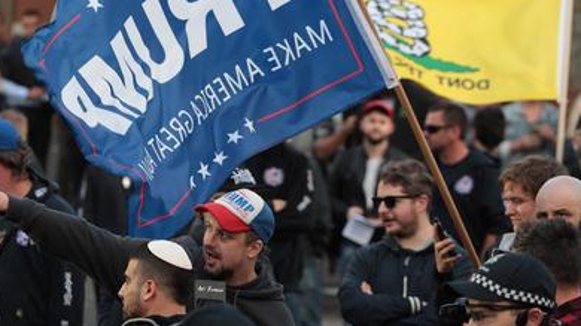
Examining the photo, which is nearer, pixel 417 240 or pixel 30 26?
pixel 417 240

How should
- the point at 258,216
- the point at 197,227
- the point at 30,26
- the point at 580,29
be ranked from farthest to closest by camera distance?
the point at 30,26
the point at 580,29
the point at 197,227
the point at 258,216

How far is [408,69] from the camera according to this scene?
73.7ft

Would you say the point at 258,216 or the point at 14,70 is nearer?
the point at 258,216

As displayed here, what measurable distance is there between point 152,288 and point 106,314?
281 inches

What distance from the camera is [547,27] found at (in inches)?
891

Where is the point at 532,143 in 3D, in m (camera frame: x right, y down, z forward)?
(1.76, -0.14, 31.27)

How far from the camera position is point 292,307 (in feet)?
77.5

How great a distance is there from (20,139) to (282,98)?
74.7 inches

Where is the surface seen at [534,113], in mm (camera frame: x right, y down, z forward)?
(1825, -368, 32241)

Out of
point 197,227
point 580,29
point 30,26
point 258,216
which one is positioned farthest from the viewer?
point 30,26

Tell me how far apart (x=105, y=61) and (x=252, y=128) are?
2.26 ft

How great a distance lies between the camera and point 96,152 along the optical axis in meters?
16.3

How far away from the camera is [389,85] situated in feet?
51.7

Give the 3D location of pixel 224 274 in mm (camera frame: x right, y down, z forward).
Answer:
(-222, 373, 14365)

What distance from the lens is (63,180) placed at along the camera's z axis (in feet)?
134

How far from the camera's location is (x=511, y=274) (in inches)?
481

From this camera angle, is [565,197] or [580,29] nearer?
[565,197]

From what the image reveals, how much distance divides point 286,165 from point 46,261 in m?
5.95

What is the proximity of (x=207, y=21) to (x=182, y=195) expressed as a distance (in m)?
0.84

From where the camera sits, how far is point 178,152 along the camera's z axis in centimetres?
1611

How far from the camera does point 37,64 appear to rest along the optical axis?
16647 millimetres

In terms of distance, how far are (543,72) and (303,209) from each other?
1.83 meters
